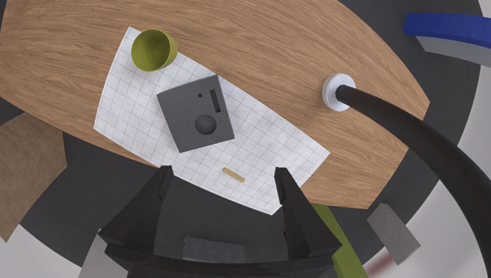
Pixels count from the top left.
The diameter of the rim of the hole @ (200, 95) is 0.8 cm.
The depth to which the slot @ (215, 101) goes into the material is 1.2 cm.
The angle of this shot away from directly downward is 26°.
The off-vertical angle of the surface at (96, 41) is 90°.
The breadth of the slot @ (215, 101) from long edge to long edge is 1.0 cm.
